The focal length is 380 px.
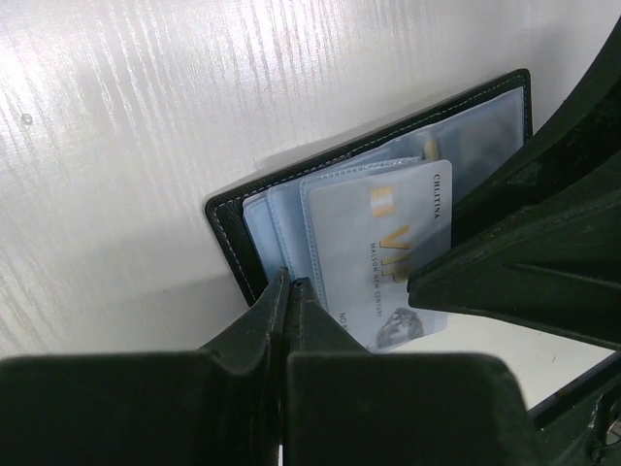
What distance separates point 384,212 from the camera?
141mm

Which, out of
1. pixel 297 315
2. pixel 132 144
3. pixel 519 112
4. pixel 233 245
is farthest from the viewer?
pixel 519 112

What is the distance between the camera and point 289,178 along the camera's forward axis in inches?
5.62

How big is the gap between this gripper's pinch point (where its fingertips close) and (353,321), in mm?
31

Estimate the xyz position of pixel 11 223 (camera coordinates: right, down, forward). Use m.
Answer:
(-0.091, -0.004, 0.114)

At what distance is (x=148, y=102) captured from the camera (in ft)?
0.393

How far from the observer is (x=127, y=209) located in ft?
0.413

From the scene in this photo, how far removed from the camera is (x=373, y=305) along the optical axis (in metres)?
0.159

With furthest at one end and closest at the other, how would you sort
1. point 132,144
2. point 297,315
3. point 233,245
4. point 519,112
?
1. point 519,112
2. point 233,245
3. point 132,144
4. point 297,315

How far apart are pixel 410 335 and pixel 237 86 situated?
128 mm

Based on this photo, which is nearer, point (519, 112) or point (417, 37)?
point (417, 37)

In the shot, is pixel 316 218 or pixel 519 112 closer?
pixel 316 218

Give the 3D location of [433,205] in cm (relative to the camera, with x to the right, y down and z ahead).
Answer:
(4.6, -1.2, 14.4)

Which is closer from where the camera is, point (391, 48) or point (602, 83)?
point (602, 83)

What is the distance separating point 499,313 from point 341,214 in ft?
0.223

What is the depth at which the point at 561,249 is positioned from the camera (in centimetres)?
12.0

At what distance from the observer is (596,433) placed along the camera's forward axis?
1.094 feet

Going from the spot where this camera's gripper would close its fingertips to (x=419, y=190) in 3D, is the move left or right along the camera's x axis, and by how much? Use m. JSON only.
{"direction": "right", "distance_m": 0.046}

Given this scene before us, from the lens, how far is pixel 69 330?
12.9 cm

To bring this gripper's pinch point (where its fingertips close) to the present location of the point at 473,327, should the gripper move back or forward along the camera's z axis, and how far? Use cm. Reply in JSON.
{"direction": "forward", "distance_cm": 7.1}

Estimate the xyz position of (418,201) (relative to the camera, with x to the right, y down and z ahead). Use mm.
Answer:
(39, -14, 142)

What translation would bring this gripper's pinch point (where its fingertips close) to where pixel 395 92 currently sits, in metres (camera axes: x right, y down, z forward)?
(0.040, -0.078, 0.006)

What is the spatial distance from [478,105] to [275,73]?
94 mm

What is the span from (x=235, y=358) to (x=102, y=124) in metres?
0.089

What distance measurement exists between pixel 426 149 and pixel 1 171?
0.147m

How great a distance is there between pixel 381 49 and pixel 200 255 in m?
0.106

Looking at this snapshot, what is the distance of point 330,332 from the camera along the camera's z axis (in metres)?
0.089
